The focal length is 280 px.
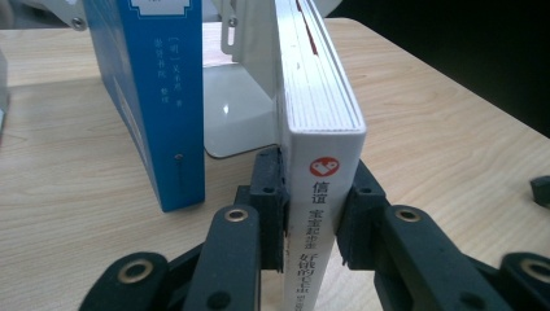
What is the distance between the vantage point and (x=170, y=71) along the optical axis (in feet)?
0.376

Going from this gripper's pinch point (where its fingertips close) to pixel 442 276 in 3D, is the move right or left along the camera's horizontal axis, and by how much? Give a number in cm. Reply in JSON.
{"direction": "right", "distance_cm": 2.0}

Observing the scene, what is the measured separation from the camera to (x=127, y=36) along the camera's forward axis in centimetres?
9.9

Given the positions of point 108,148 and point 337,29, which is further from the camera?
point 337,29

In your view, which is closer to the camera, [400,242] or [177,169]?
[400,242]

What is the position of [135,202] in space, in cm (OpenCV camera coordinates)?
(-8.8, 3.0, 17.8)

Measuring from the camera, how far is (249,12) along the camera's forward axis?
27.3 centimetres

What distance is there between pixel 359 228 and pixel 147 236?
0.439 feet

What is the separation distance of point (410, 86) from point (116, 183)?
35.3cm

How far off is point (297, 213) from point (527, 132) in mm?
394

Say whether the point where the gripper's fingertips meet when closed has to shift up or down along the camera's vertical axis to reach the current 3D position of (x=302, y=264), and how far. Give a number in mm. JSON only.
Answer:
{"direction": "down", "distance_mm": 30}

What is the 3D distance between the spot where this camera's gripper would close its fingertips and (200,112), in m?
0.059

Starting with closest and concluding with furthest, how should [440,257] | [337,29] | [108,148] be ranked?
[440,257] → [108,148] → [337,29]

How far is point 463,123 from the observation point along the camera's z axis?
1.066 feet

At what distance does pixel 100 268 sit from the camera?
147mm

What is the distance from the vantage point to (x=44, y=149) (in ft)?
0.637

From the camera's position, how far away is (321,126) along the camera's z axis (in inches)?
2.52

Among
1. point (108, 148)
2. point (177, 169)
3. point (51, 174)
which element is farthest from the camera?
point (108, 148)

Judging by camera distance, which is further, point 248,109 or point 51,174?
point 248,109

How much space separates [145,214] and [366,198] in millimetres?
146

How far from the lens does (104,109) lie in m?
0.233

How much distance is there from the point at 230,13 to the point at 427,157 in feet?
0.787

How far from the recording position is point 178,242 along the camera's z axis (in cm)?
16.4

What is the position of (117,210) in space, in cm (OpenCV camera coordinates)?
(-9.7, 3.4, 17.2)

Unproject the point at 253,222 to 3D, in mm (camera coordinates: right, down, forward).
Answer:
(-5, 17, 69)

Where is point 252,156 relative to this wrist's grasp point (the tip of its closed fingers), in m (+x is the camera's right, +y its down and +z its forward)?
(-0.029, -0.006, 0.111)
